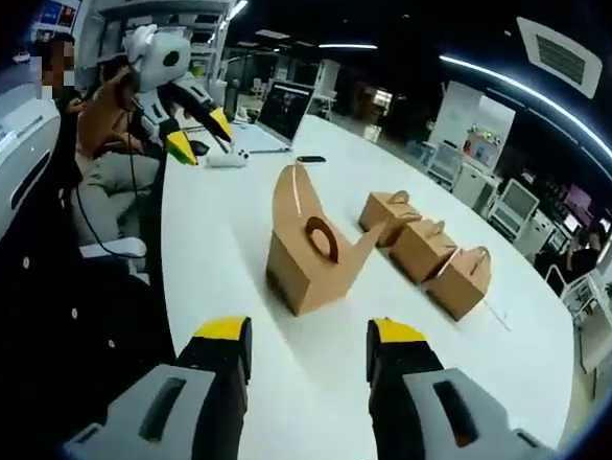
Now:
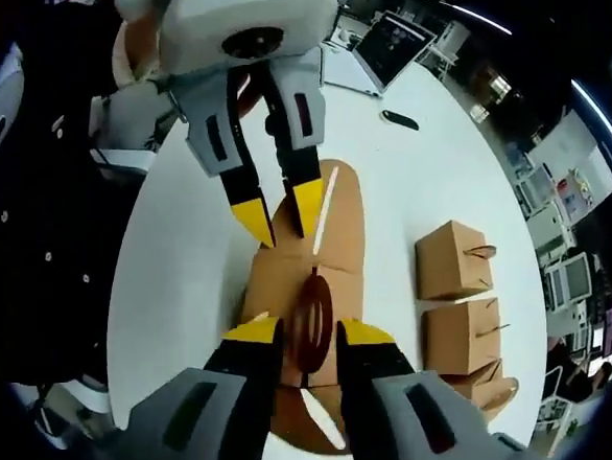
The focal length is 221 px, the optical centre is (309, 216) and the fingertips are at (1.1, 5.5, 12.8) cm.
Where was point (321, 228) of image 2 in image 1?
[297, 200]
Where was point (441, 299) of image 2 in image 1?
[393, 240]
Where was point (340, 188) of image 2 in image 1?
[299, 178]
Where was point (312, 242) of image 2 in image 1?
[296, 209]
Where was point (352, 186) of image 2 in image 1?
[305, 178]
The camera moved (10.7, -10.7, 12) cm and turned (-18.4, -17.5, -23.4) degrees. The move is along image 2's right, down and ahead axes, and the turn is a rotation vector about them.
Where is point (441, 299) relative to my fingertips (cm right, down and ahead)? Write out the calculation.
Same point in image 1: (393, 240)
Lens distortion: too large to triangulate
Depth by eye ≈ 28.0 cm
Right of the camera ≈ 20.5 cm
Down from the camera ≈ 12.8 cm
From the fingertips = (right, down, depth) - fingertips = (20.5, 12.8, 28.0) - (1.1, 5.5, 12.8) = (19.4, 7.3, 15.2) cm
Between the fingers? no
